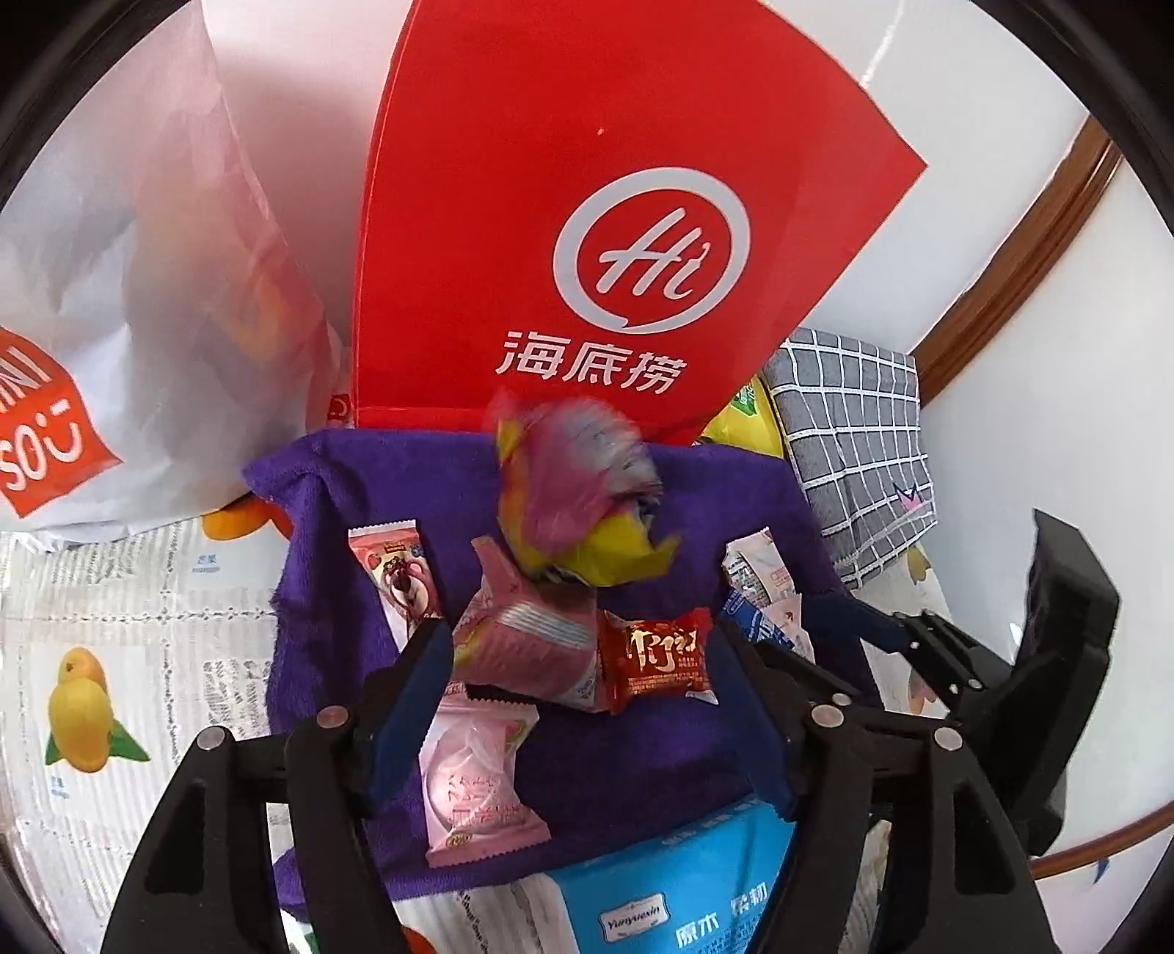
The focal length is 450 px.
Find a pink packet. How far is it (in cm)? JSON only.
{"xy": [523, 637], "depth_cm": 16.3}
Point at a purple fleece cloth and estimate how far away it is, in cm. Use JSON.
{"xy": [609, 783], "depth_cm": 19.2}
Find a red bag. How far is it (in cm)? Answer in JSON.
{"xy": [613, 200], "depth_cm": 13.1}
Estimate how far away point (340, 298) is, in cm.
23.6
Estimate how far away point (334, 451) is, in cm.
19.2
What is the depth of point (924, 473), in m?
0.465
